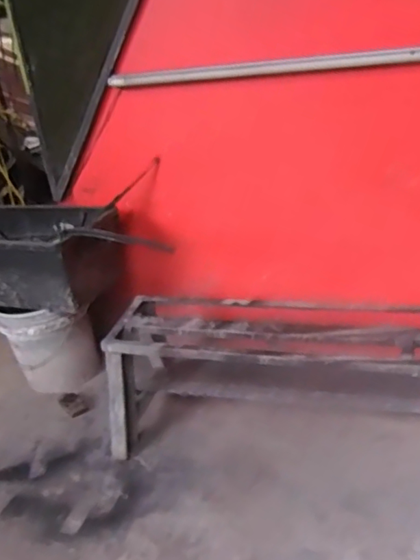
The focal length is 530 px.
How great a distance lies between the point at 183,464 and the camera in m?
1.37

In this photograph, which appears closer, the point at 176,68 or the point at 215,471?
the point at 215,471

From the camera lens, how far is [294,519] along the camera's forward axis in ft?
3.75

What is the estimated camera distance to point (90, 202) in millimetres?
1738

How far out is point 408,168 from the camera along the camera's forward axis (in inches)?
59.04

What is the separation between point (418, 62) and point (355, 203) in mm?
403

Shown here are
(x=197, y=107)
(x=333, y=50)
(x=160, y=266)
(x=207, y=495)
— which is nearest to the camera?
(x=207, y=495)

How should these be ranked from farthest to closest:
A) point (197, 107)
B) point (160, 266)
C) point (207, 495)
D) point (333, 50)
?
point (160, 266) → point (197, 107) → point (333, 50) → point (207, 495)

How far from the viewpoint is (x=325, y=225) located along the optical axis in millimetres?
1616

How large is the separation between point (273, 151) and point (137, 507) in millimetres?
1048

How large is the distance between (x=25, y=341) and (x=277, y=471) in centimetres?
83.9

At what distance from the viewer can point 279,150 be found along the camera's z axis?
5.182ft

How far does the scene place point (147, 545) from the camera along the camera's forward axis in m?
1.18

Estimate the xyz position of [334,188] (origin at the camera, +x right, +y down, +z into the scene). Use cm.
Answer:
(37.1, -26.5, 157.6)

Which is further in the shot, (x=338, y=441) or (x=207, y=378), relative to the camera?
(x=207, y=378)

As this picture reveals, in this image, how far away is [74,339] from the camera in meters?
1.69

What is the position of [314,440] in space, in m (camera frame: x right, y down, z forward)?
(0.283, 0.436, 1.400)

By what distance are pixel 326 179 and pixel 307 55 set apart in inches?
13.34

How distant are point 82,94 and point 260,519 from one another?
1.30 meters

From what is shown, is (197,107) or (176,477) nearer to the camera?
(176,477)

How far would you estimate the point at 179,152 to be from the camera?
5.386 feet

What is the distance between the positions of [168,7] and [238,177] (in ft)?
1.60

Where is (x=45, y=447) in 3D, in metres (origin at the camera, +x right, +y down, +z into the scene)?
(-0.468, 0.484, 1.514)
